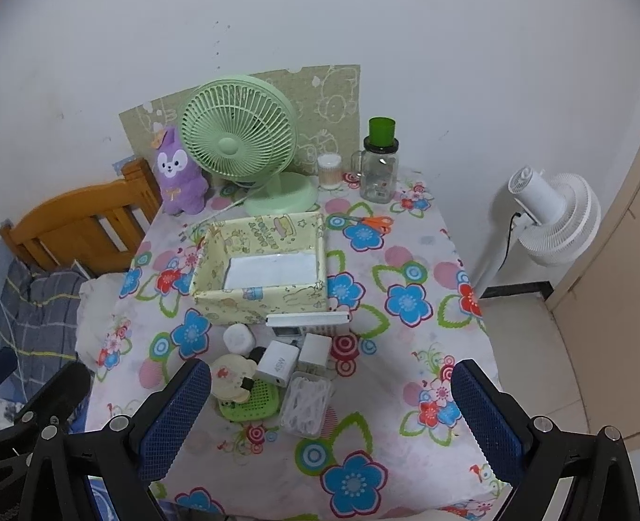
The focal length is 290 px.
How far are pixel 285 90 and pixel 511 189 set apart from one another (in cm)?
60.6

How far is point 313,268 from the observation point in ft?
1.670

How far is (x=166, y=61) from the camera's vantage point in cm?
46.5

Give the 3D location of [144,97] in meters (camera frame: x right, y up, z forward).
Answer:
(-0.424, 0.399, 0.521)

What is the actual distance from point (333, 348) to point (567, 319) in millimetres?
1334

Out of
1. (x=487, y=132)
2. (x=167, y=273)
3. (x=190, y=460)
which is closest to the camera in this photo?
(x=190, y=460)

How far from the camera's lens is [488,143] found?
64.6 centimetres

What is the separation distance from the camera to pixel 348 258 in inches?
20.82

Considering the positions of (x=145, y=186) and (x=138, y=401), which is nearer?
(x=138, y=401)

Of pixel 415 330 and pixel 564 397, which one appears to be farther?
pixel 564 397

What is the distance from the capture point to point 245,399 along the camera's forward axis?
359 millimetres

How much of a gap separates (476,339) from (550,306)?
1196mm

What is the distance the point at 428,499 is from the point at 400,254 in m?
0.415

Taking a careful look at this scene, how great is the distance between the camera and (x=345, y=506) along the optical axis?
0.867 feet

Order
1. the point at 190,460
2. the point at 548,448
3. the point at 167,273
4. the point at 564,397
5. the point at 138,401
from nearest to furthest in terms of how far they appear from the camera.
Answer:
the point at 548,448 < the point at 190,460 < the point at 138,401 < the point at 167,273 < the point at 564,397

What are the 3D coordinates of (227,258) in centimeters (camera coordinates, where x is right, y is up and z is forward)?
(-17.2, 0.6, 52.2)

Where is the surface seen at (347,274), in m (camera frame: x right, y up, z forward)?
(0.048, -0.024, 0.507)

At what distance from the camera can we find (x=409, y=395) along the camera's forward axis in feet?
1.174

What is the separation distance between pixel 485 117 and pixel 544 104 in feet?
0.665

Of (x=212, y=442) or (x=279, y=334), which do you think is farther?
(x=279, y=334)

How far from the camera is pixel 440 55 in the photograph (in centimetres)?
48.3

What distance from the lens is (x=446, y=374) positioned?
37.0 centimetres

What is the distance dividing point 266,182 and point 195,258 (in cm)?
22.3
